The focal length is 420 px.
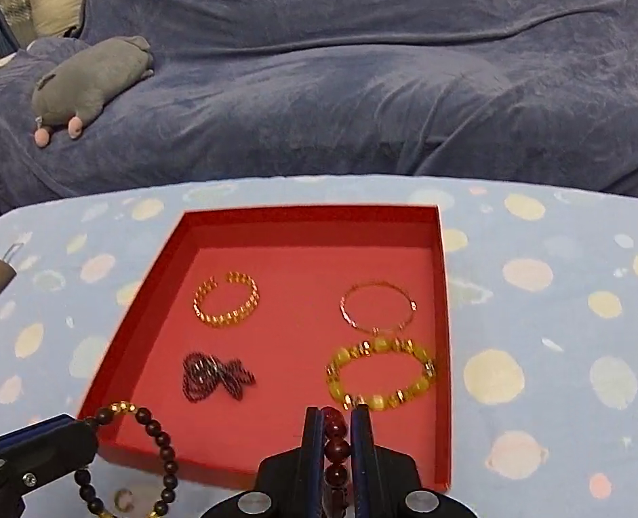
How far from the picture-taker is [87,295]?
1.350 feet

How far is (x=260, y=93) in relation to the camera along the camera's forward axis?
0.917 meters

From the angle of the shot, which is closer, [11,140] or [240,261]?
[240,261]

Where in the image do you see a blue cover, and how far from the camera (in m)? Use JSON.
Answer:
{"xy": [371, 66], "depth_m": 0.931}

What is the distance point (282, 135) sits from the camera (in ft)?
2.929

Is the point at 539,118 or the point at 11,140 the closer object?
the point at 539,118

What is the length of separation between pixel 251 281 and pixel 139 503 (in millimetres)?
211

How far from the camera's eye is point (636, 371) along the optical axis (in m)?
0.259

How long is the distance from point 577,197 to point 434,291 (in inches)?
9.79

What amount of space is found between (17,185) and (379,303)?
1245mm

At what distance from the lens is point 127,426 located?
0.284 meters

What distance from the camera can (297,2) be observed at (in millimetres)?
1100

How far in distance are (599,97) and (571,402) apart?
0.838m

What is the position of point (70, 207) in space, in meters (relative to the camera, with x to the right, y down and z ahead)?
(-0.389, -0.092, 0.576)

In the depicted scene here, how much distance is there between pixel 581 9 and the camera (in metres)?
0.887

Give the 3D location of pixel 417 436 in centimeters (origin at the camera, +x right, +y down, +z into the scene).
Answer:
(6.5, 11.5, 25.3)

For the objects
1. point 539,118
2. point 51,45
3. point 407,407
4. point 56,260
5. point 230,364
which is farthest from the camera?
point 51,45

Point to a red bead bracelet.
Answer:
(335, 449)

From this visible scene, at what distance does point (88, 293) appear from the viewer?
413 mm

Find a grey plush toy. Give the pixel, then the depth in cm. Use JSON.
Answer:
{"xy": [93, 79], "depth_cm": 99.0}
